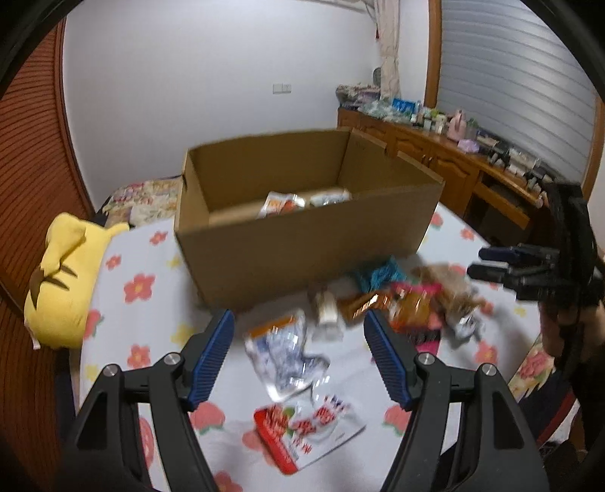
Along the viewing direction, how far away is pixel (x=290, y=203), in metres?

about 0.376 m

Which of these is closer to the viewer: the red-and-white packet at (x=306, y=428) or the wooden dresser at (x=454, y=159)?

the red-and-white packet

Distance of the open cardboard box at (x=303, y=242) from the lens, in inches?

about 8.4 in

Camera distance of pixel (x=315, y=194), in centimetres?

about 43.8 cm

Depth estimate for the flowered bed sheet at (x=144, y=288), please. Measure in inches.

about 10.4 in

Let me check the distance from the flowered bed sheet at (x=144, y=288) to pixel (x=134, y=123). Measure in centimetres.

about 190.6 cm

